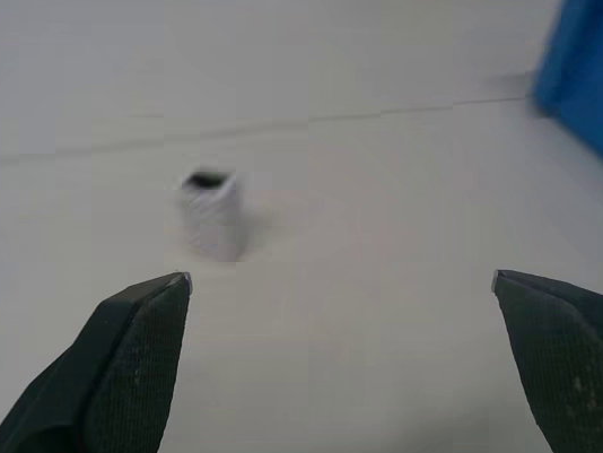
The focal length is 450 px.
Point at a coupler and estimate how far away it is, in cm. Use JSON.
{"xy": [212, 212], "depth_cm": 16.5}
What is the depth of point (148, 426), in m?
0.07
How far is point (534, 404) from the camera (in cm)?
8.4
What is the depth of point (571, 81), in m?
0.27
